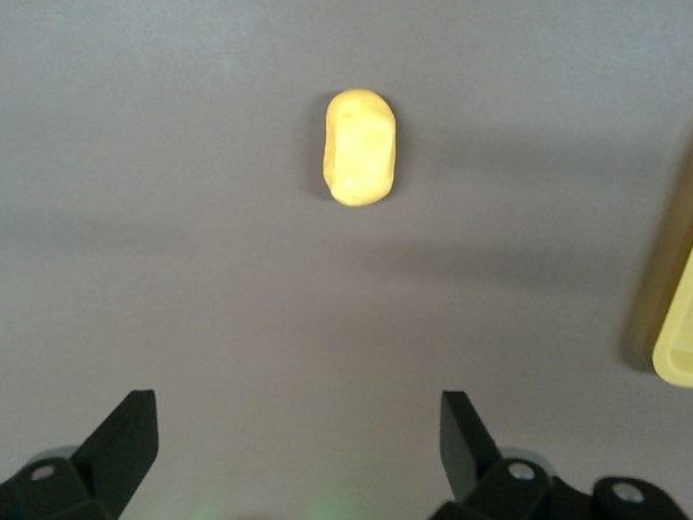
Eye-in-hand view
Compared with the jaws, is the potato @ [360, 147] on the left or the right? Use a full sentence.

With the gripper as reference, the potato @ [360, 147] sits to the right.

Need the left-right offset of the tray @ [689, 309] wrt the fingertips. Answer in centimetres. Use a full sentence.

The off-center distance of the tray @ [689, 309] from the gripper centerline is 34 centimetres to the right.

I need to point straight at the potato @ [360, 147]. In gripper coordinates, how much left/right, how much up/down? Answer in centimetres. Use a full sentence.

Aligning the claw with the potato @ [360, 147] in the tool frame takes 3 centimetres to the right and 11 centimetres up.

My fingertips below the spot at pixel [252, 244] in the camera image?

Yes.

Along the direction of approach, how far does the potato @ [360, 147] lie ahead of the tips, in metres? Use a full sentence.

Only counting the approach direction, the potato @ [360, 147] is forward of the fingertip plane by 0.21 metres.

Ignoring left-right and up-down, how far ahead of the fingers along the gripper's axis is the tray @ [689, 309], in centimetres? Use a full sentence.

The along-axis distance from the fingertips to the tray @ [689, 309] works out to 27 centimetres.

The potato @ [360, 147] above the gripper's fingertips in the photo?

Yes.

